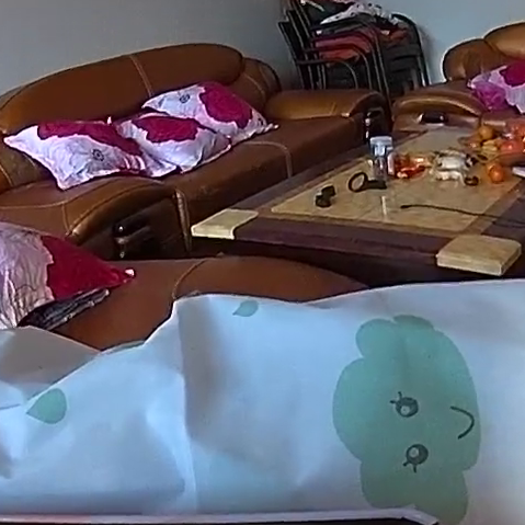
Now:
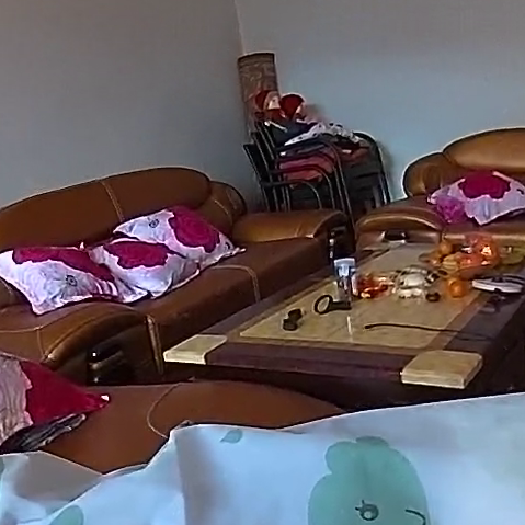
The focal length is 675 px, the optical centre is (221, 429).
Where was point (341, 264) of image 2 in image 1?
[377, 143]
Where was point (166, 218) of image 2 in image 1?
[196, 93]
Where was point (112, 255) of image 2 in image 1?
[140, 130]
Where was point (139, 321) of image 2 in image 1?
[168, 195]
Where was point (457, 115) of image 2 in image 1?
[500, 4]
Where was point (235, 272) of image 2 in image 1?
[267, 148]
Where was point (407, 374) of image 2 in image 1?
[443, 256]
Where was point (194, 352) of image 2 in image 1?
[223, 227]
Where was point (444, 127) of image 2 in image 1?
[487, 14]
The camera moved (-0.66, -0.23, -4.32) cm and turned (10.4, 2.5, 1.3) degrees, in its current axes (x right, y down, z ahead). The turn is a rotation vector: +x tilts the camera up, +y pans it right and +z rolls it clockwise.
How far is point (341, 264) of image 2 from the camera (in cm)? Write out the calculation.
Match in image 1: (377, 143)
Lens distortion: too large to triangulate
Estimated depth ≈ 184.1 cm
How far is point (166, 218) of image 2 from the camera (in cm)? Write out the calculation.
Match in image 1: (196, 93)
Lens distortion: too large to triangulate
Estimated depth ≈ 304.3 cm
